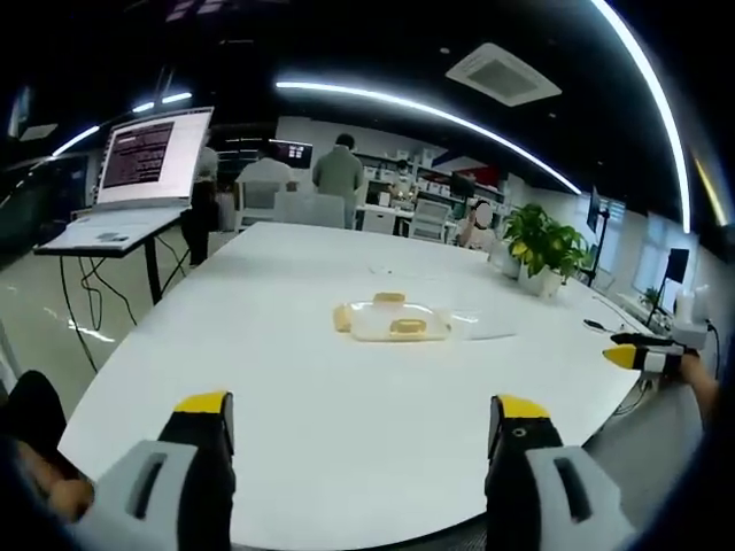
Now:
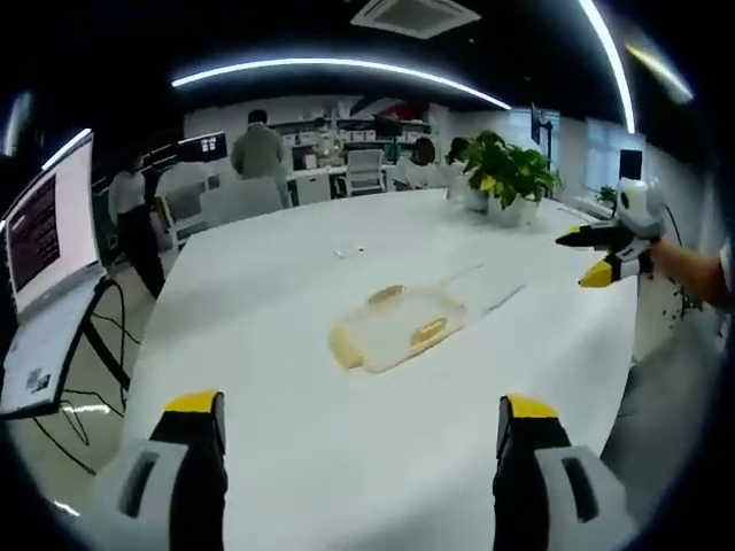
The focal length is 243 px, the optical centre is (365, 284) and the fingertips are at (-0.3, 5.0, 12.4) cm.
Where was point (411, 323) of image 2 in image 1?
[397, 317]
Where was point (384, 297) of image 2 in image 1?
[387, 299]
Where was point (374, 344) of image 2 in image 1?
[362, 320]
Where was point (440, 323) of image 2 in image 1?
[419, 323]
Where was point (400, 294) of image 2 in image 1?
[401, 302]
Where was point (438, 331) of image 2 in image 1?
[416, 329]
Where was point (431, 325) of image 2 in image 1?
[410, 321]
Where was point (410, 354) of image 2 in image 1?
[390, 338]
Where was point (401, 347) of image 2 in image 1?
[382, 329]
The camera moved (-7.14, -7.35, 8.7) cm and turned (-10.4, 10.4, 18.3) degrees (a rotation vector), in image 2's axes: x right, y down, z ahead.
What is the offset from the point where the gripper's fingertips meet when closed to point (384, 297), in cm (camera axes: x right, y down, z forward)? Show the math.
In image 1: (387, 299)
Lens distortion: small
Without the rotation = (387, 299) rotated by (10.4, -10.4, -18.3) degrees = (340, 255)
Parallax in x = 340 - 384 = -44 px
Pixels from centre = 340 - 365 = -25 px
Depth = (focal length * move right - pixels from centre * move ahead) / parallax = (243 * (-7.14) - (-25) * 8.7) / (-44) = (-1735.02 - (-217.5)) / (-44) = -1517.52 / (-44) = 34.5 cm
Right of the camera = (x - centre x) * depth / focal length = (384 - 365) * 34.5 / 243 = 2.7 cm
Down from the camera = (y - centre y) * depth / focal length = (297 - 284) * 34.5 / 243 = 1.8 cm
From the fingertips = (right, down, depth) - fingertips = (2.7, 1.8, 34.5) - (-0.3, 5.0, 12.4) = (3.0, -3.2, 22.1) cm
Between the fingers? no
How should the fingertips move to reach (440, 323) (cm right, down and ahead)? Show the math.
In image 1: (419, 323)
Lens distortion: small
Without the rotation = (419, 323) rotated by (10.4, -10.4, -18.3) degrees = (377, 267)
Parallax in x = 377 - 440 = -63 px
Pixels from centre = 377 - 365 = 12 px
Depth = (focal length * move right - pixels from centre * move ahead) / parallax = (243 * (-7.14) - 12 * 8.7) / (-63) = (-1735.02 - 104.4) / (-63) = -1839.42 / (-63) = 29.2 cm
Right of the camera: about 9.5 cm
Down from the camera: about 4.8 cm
From the fingertips = (right, down, depth) - fingertips = (9.5, 4.8, 29.2) - (-0.3, 5.0, 12.4) = (9.8, -0.2, 16.8) cm
Between the fingers? no
